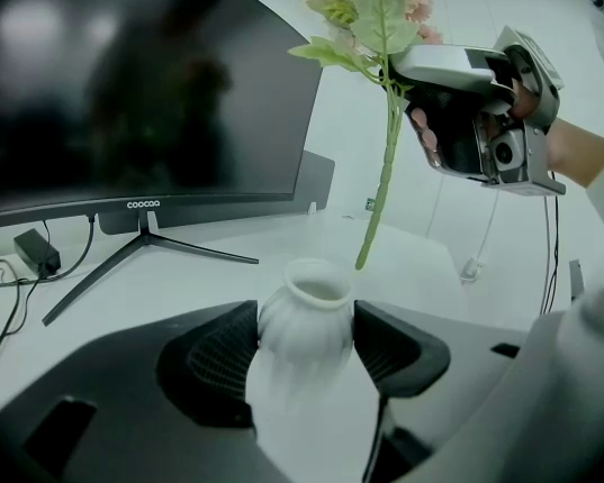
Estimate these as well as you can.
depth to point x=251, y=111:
224 millimeters
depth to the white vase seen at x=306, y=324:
75 millimeters
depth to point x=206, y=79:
150 millimeters
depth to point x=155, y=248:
254 millimeters
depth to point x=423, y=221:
770 millimeters
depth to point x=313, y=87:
282 millimeters
